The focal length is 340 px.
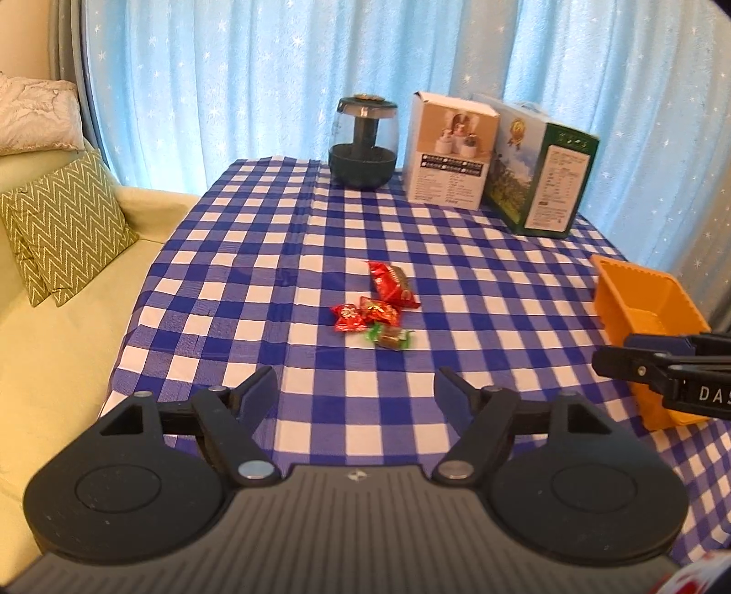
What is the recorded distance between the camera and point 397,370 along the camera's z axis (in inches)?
12.18

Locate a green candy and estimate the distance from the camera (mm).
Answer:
[388,337], 322 mm

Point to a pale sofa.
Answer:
(60, 342)

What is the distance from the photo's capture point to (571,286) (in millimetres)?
434

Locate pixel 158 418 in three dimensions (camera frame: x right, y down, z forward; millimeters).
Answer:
(-52, 34, 74)

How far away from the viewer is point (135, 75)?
30.80 inches

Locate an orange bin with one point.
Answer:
[648, 329]

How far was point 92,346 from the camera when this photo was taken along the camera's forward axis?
25.69 inches

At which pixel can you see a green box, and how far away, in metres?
(543,173), 0.459 metres

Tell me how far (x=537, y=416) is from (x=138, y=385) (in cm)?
31.0

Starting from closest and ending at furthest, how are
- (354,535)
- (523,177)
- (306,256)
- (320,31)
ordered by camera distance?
(354,535) → (306,256) → (523,177) → (320,31)

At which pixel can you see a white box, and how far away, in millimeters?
(450, 152), 525 millimeters

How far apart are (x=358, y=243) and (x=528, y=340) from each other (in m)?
0.251

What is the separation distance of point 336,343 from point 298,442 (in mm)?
110

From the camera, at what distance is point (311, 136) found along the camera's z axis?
85.5 centimetres

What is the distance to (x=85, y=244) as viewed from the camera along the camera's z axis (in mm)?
791

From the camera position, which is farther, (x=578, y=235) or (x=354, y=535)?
(x=578, y=235)

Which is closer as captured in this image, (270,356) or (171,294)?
(270,356)

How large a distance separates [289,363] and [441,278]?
219mm

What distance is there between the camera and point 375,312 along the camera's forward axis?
1.129 ft

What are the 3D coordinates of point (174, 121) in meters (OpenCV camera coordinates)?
(-0.590, -0.543, 0.903)

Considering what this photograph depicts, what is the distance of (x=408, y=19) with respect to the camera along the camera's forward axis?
2.065ft

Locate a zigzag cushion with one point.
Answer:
(63,223)
